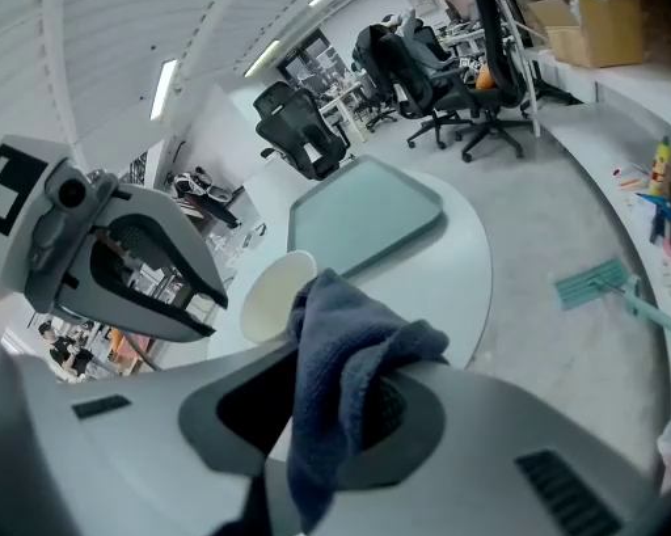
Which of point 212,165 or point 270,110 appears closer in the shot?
point 270,110

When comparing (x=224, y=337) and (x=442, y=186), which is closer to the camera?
(x=442, y=186)

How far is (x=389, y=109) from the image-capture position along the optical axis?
8.328 ft

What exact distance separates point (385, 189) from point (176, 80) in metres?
4.064

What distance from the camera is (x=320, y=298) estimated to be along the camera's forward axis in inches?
4.32

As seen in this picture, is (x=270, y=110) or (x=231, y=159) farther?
(x=231, y=159)

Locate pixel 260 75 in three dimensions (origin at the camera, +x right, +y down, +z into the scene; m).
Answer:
(-1.671, -4.482, 3.142)

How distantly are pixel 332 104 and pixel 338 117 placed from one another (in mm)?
717

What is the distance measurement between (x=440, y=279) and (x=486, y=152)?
1.533 metres

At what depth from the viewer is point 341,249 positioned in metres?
0.286

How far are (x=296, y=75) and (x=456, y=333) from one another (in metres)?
5.853

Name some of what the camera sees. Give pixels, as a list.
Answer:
- bunched dark blue cloth [340,368]

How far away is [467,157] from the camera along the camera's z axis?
1112mm

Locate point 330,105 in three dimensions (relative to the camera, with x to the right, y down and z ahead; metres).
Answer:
(-0.014, -2.153, 2.128)

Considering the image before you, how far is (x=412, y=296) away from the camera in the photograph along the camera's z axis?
0.613ft

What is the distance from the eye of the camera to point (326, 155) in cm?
142.8

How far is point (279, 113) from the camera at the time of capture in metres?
1.112

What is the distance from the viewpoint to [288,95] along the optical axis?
1.044 metres
